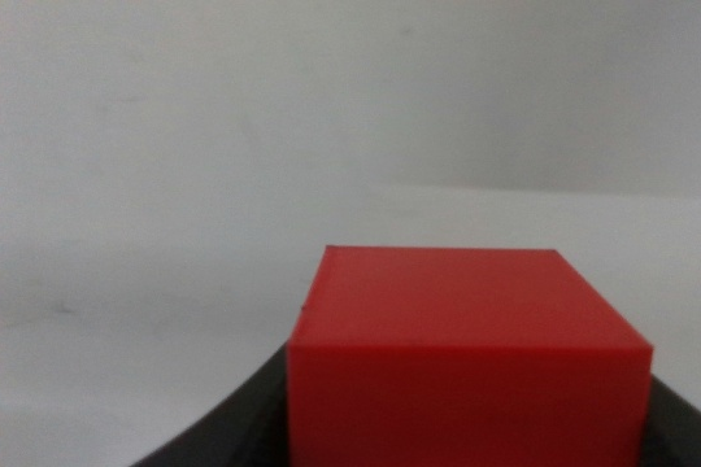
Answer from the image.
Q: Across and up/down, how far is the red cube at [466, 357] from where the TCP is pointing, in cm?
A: right 0.2, up 1.8
